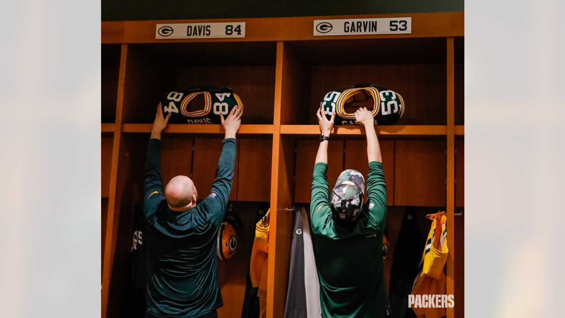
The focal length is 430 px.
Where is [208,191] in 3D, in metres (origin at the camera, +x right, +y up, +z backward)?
(-0.51, -0.22, -2.97)

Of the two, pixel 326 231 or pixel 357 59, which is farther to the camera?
pixel 357 59

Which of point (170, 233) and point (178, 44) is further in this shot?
point (178, 44)

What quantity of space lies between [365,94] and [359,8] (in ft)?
2.91

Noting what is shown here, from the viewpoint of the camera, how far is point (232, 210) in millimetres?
3080

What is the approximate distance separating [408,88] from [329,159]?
781 mm

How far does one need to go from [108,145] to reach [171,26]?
925 mm

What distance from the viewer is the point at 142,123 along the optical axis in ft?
9.84

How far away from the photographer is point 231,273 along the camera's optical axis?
10.2 ft

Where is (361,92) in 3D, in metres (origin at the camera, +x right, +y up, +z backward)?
(0.49, 0.41, -2.64)

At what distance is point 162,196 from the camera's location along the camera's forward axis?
250 centimetres

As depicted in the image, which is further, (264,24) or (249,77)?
(249,77)

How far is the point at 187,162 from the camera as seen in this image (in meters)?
3.02

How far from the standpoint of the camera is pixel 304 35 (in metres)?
2.60

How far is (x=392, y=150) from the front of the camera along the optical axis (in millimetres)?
2809

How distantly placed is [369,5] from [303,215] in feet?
5.42

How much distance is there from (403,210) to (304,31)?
1.36m

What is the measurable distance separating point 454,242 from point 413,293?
1.37ft

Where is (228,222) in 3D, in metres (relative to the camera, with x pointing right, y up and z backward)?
(-0.36, -0.43, -2.91)

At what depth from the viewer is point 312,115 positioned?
3162 mm

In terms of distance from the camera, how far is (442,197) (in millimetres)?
2736
